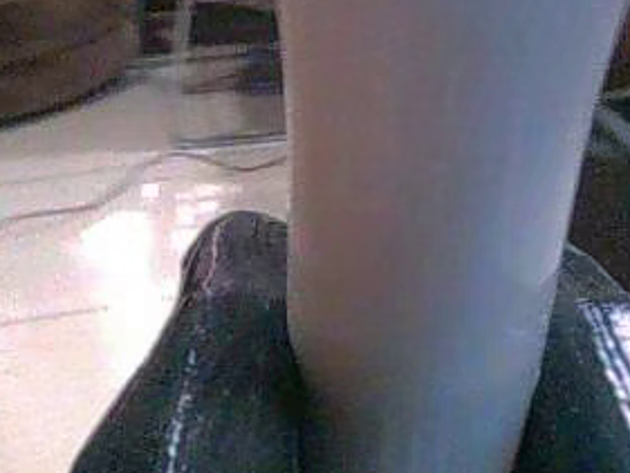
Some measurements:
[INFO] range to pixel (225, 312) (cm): 7.1
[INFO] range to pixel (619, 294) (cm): 7.7
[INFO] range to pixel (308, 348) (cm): 6.7
